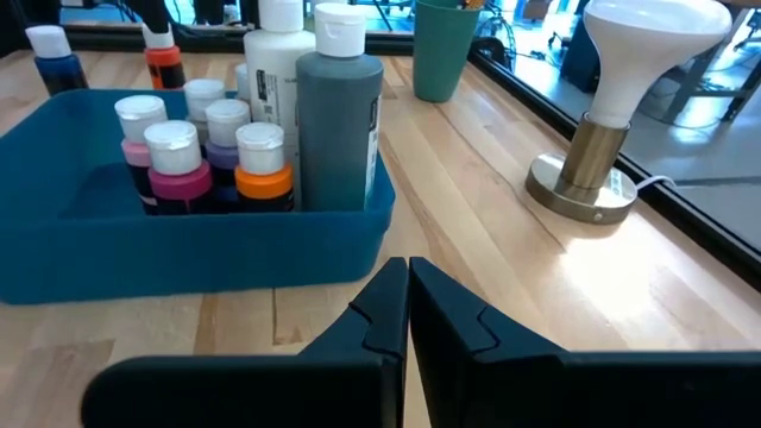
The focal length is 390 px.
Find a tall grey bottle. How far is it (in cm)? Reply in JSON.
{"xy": [339, 75], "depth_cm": 20.3}
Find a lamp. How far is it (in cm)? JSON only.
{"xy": [648, 33], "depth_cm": 25.6}
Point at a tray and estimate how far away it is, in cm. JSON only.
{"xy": [88, 251], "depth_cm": 20.9}
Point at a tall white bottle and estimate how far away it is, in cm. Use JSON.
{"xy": [276, 43], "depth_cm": 23.2}
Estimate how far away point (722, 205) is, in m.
2.172
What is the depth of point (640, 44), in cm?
26.4
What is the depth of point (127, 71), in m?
0.552
